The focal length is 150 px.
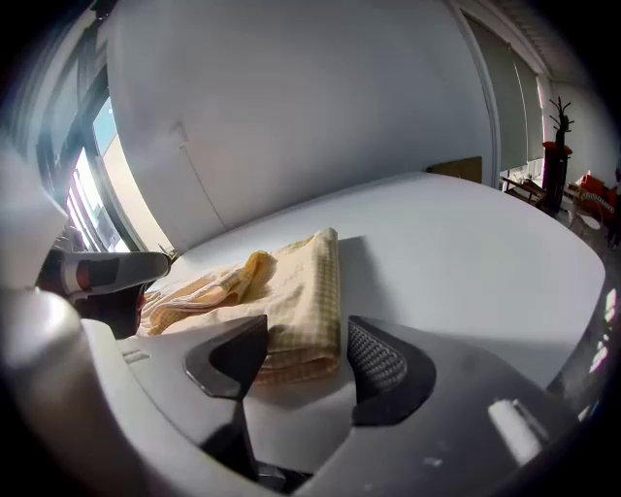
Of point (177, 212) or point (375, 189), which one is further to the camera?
point (177, 212)

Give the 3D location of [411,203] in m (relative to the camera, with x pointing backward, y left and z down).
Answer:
(-0.269, -0.217, -0.091)

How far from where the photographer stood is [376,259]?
0.183 m

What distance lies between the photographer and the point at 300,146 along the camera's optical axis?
0.525m

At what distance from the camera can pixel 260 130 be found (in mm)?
481

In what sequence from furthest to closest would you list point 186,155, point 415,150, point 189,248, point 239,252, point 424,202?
point 189,248, point 415,150, point 186,155, point 239,252, point 424,202

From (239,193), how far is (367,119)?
2.106ft

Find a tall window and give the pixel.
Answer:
(92, 185)

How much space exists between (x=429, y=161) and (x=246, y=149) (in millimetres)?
882

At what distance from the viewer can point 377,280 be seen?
0.157 meters

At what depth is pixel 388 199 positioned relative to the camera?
12.68 inches

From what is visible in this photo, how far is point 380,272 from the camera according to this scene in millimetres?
164

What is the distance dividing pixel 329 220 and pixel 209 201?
23.85 inches

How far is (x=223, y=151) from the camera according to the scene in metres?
0.504

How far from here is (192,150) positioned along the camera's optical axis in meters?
0.478

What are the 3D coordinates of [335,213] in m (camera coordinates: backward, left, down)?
(-0.364, -0.065, -0.084)

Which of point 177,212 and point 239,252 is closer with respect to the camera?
point 239,252

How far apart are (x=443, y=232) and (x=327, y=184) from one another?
0.522 metres
